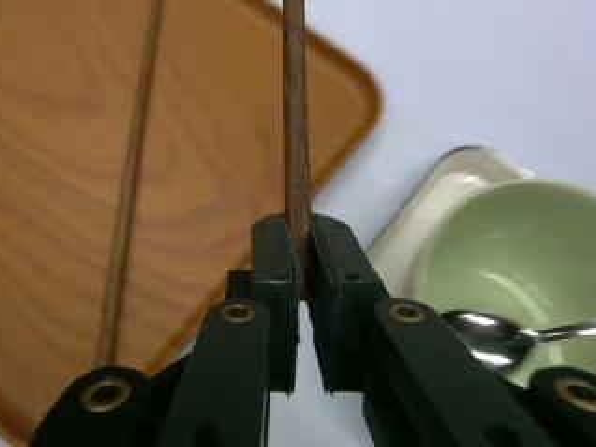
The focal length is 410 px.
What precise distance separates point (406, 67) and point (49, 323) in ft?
0.859

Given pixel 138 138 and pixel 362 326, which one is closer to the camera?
pixel 362 326

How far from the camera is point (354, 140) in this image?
0.797 ft

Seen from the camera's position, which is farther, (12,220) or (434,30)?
(434,30)

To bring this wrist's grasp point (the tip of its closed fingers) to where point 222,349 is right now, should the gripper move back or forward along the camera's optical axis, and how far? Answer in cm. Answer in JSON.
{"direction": "back", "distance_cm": 5.2}

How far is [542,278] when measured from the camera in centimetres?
21.0

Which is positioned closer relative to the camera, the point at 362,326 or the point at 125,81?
the point at 362,326

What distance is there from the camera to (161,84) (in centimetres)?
23.5

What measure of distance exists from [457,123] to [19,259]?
26.4cm

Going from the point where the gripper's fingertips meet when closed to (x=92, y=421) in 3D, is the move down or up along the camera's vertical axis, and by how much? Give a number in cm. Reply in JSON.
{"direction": "down", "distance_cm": 1.9}

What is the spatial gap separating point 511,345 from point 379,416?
151mm

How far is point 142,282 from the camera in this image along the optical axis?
192 millimetres

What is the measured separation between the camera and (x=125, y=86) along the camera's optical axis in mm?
230

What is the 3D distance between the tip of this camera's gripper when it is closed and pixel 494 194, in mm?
105

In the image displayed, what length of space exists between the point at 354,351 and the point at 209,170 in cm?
16.3

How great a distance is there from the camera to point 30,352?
17.1 cm

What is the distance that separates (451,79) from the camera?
0.282m

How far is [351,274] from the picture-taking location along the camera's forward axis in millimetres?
80

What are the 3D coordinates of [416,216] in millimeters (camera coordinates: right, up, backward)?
(67, 4, -239)

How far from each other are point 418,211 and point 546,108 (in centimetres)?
13.0

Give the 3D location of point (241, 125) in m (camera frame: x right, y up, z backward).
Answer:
(-0.034, 0.057, -0.235)

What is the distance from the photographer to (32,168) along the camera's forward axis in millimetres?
201

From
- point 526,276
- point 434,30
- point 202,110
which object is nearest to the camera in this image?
point 526,276

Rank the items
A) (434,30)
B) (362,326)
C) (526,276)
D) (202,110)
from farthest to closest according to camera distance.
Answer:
(434,30) > (202,110) > (526,276) > (362,326)

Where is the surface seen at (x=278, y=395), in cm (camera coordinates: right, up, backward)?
(-0.9, -8.0, -18.9)

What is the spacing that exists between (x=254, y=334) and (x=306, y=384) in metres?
0.141

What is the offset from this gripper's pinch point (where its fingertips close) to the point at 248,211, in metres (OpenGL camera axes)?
(-0.025, 0.013, -0.104)
